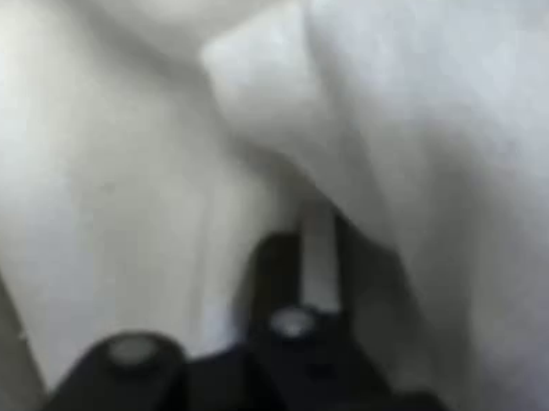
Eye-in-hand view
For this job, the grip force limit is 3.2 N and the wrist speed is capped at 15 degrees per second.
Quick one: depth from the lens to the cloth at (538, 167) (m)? Approximately 0.101 m.
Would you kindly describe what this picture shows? A blurry close-up shows dark gripper parts with round metallic fasteners at the bottom, up against folds of pale material.
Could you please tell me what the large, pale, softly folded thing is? It looks like a piece of white cloth.
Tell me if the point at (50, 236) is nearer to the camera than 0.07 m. Nope.
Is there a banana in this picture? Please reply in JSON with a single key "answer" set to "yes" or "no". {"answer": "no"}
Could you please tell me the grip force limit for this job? 3.2 N
